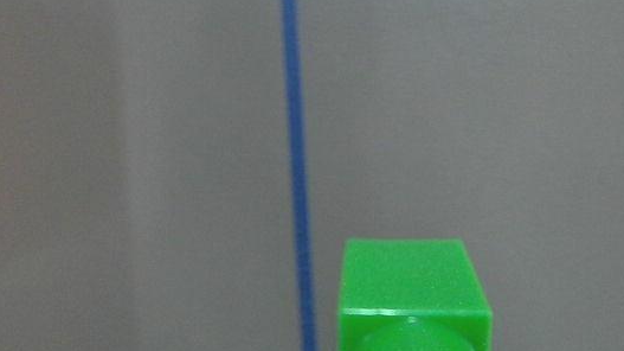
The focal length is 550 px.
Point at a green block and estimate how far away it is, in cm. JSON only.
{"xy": [415, 307], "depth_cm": 12.9}
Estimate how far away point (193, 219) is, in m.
0.350
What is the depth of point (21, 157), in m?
0.363
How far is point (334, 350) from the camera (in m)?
0.339
